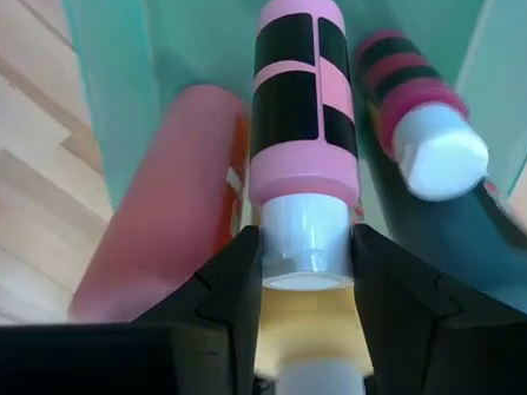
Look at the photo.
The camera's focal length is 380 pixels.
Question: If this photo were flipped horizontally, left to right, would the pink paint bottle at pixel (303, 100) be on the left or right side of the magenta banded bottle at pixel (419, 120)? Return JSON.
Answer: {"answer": "right"}

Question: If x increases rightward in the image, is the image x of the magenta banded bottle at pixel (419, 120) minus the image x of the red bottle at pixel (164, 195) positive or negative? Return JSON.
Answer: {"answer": "positive"}

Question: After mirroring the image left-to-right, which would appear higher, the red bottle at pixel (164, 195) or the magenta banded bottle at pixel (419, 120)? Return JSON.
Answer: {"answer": "the magenta banded bottle"}

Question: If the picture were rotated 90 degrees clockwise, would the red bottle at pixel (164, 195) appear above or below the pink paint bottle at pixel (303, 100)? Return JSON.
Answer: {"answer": "above"}

